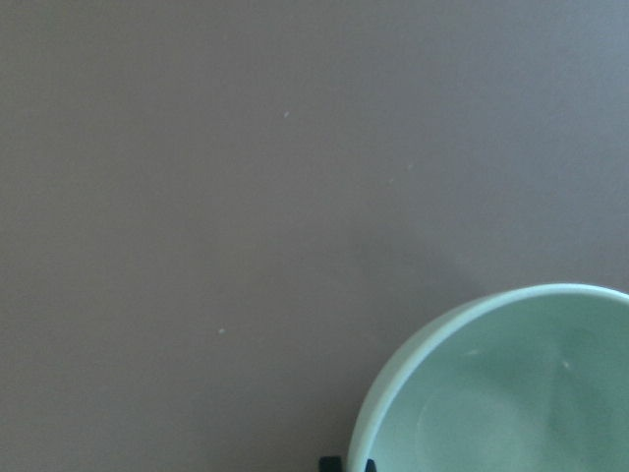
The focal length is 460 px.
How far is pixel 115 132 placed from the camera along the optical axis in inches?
7.56

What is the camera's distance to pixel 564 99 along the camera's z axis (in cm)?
21.3

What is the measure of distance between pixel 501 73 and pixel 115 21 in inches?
6.79

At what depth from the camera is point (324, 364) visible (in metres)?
0.196

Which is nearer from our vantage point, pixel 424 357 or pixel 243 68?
pixel 424 357

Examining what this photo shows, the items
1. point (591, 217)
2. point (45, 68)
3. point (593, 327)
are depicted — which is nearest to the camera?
point (593, 327)

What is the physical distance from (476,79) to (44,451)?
243 mm

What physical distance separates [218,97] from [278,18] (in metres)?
0.045

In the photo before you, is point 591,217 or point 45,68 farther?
point 591,217

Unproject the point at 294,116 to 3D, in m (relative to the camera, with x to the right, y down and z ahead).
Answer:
(-0.009, -0.053, 0.200)

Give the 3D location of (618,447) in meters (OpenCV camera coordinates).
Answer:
(0.120, 0.082, 0.179)

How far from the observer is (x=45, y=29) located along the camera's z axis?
191 mm

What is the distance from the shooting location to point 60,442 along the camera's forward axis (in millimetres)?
183

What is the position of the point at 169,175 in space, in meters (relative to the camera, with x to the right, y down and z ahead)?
(-0.061, -0.027, 0.193)

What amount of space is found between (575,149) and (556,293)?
0.275 ft

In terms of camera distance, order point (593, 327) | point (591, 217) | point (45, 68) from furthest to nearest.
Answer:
point (591, 217) → point (45, 68) → point (593, 327)

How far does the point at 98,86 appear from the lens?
0.192 meters

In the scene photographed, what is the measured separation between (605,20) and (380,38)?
111 millimetres

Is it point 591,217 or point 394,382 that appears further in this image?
point 591,217

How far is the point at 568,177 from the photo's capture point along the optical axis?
211 millimetres

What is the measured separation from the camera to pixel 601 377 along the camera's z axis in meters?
0.175

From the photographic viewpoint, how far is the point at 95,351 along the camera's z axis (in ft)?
0.612

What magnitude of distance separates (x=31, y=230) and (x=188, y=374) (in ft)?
0.285
